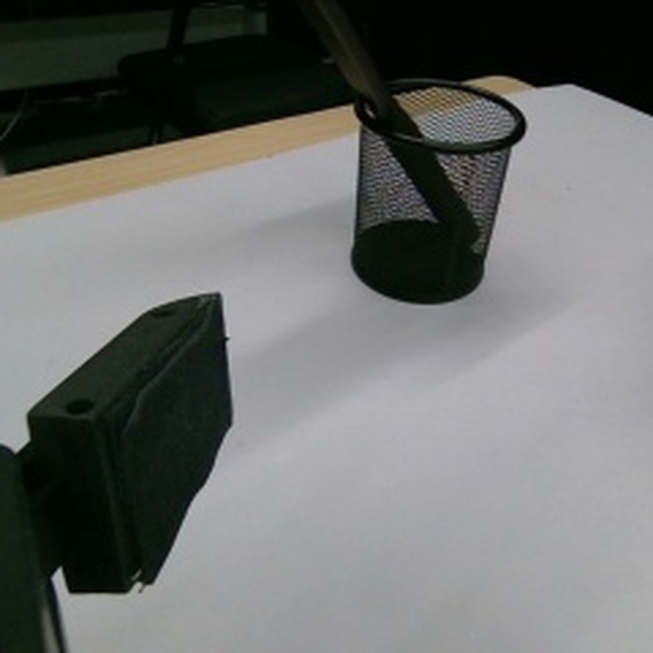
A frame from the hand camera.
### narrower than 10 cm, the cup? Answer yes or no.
yes

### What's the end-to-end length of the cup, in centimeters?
12.9

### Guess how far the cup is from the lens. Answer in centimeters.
31.6

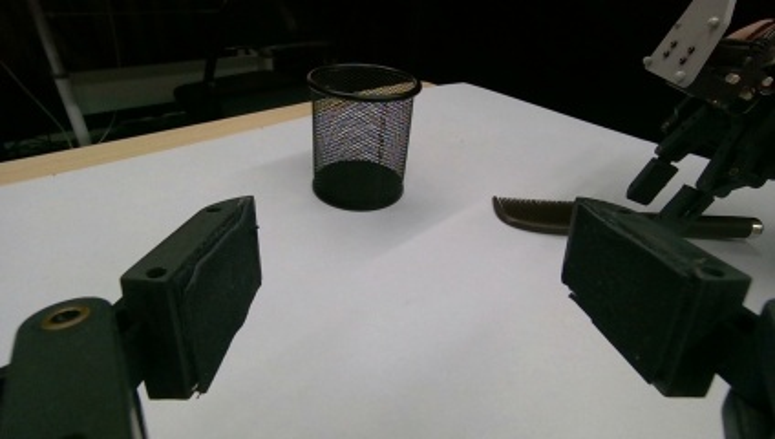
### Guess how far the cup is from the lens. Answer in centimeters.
30.8

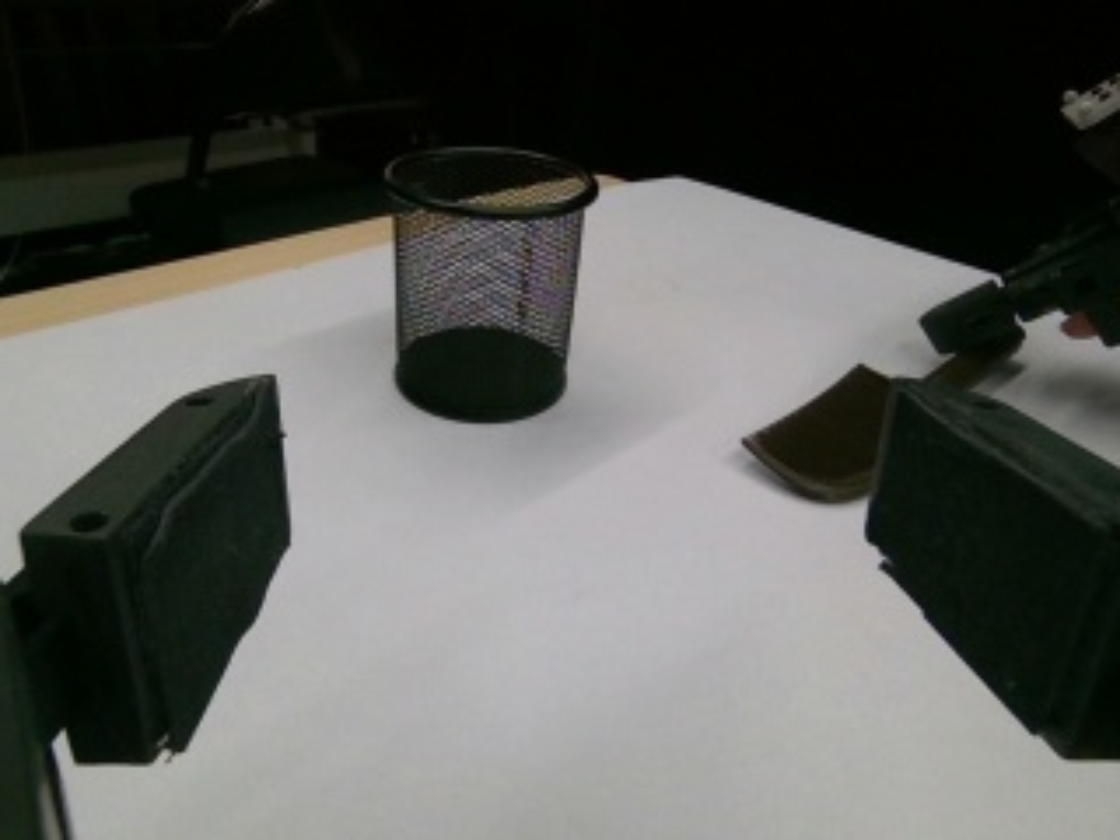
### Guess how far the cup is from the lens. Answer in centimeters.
32.0

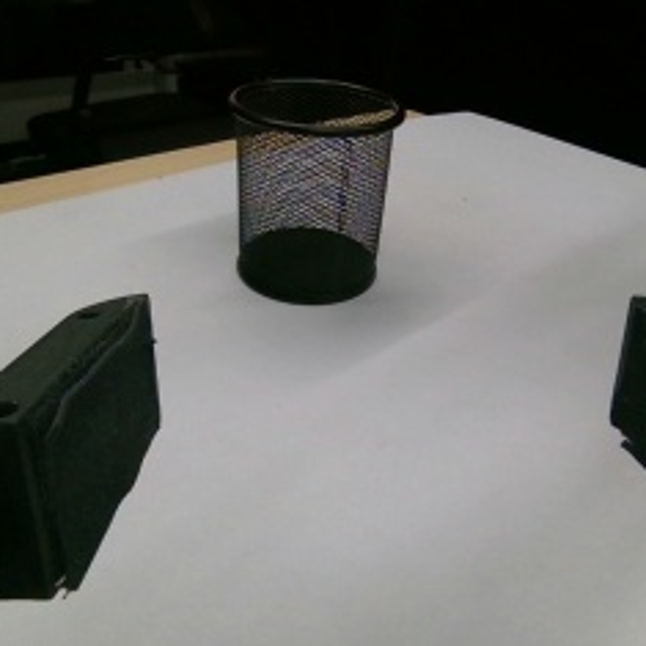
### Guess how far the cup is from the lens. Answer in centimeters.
31.4

